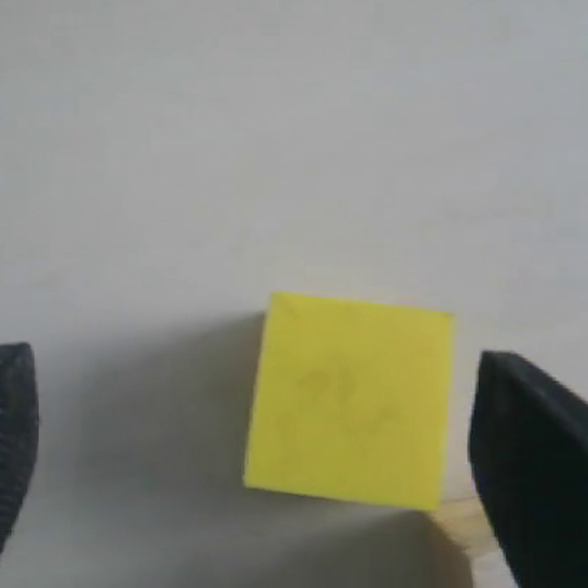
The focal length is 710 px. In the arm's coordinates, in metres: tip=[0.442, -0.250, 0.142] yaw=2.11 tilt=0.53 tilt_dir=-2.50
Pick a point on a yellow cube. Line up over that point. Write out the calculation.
Yellow cube: at (354, 373)
Going straight down, the gripper lands at: (279, 369)
Offset right in the image ≈ 0.024 m
Offset up in the image ≈ 0.000 m
Image right, in the arm's axes = (cos(yaw), sin(yaw)) = (cos(2.11), sin(2.11)) = (-0.513, 0.858)
Image up, in the arm's axes = (-sin(yaw), cos(yaw)) = (-0.858, -0.513)
Move = offset right * image right + offset up * image up = 0.024 * (-0.513, 0.858) + 0.000 * (-0.858, -0.513) = (-0.012, 0.021) m
New position = tip + move = (0.442, -0.250) + (-0.012, 0.021) = (0.430, -0.229) m
Length of the move = sqrt((-0.012)^2 + 0.021^2) = 0.024 m
Lined up before moving (within 0.02 m)? 0.024 >= 0.02, so no
